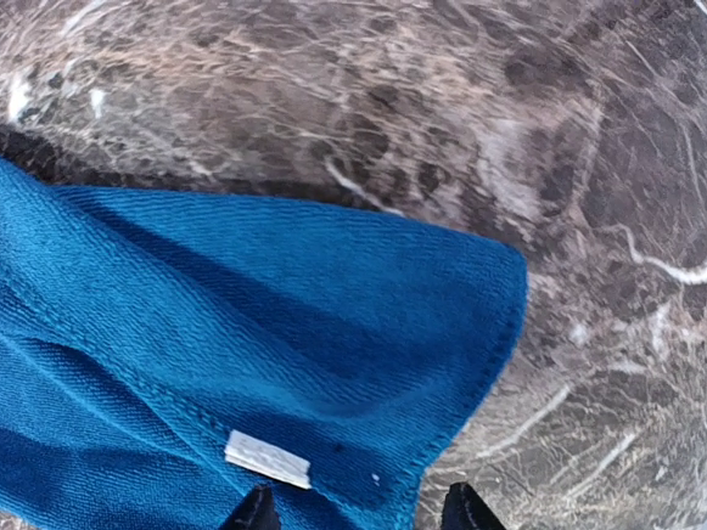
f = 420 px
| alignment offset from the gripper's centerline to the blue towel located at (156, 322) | Left 5.1 centimeters, then up 3.9 centimeters. |
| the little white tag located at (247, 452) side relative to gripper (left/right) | Left. |
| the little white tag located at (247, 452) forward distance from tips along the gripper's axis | 1.5 centimeters. |
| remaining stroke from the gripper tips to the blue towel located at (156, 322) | 2.0 centimeters. |
